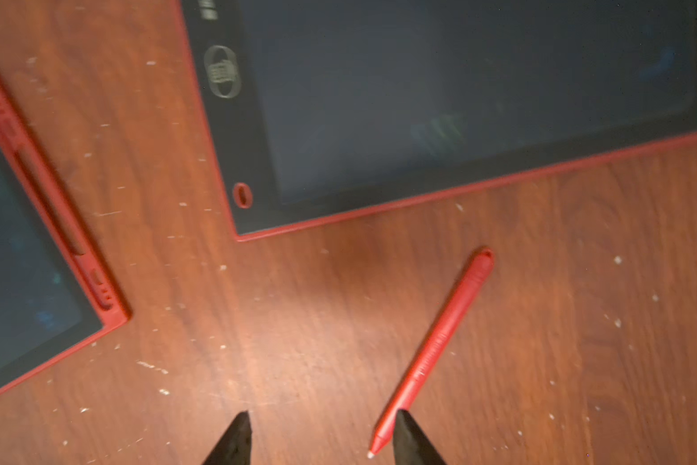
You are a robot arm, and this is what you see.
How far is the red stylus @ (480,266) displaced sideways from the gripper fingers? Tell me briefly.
From here, 0.068 m to the right.
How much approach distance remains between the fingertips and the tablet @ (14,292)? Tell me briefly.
0.076 m.
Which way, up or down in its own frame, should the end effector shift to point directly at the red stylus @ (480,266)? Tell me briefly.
Move up.
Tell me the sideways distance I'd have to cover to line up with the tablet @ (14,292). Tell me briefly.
Estimate: 0.175 m to the left.
